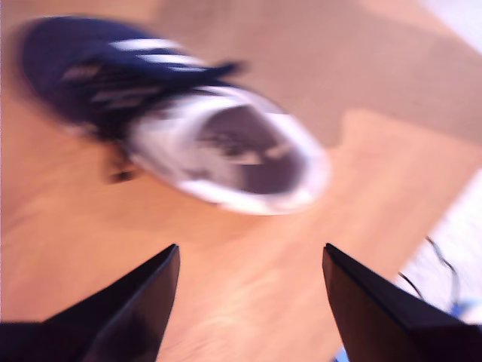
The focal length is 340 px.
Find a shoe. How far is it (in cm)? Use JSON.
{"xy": [174, 113], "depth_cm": 20.9}
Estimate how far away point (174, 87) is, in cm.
21.4
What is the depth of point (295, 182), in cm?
23.0
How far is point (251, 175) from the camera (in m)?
0.272
